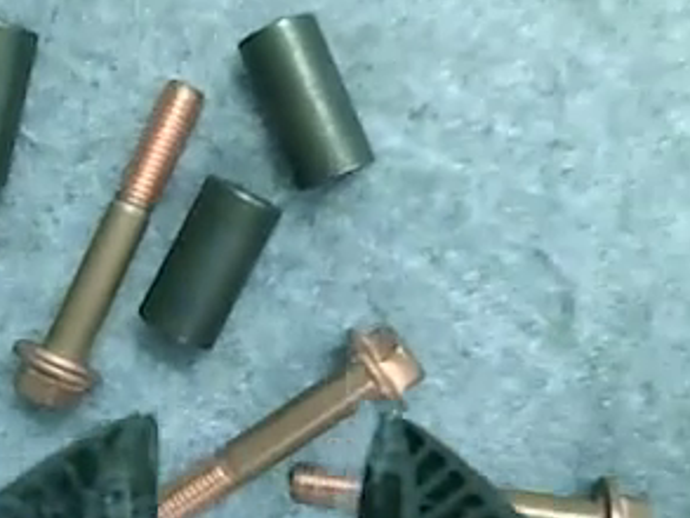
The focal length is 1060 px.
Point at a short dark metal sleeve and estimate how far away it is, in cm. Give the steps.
Position in the image: (304, 107)
Endpoints: (271, 25), (336, 176)
Span in the image = √((336 - 271)² + (176 - 25)²) = 164 px
Actual span ≈ 3.4 cm
Distance from the camera = focal length × actual span / span in the image = 1060 × 3.4 / 164 = 22.0 cm
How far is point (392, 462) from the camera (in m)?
0.118
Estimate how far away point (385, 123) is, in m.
0.230
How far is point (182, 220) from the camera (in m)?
0.233
